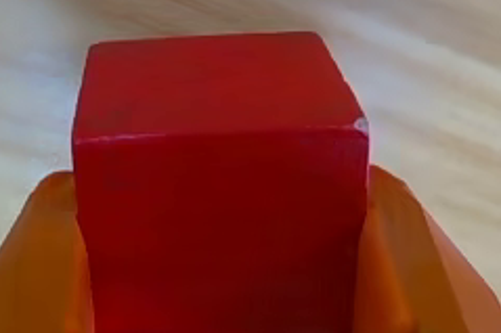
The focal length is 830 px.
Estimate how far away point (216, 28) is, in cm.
17.1
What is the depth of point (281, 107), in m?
0.11
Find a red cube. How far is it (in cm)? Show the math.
Location: (219, 145)
Endpoints: (78, 205), (364, 192)
Apparent size = sqrt((364 - 78)^2 + (205 - 192)^2) = 286 px
True size: about 3.9 cm
Distance = focal length * true size / apparent size = 830 * 3.9 / 286 = 11.3 cm
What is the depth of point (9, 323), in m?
0.10
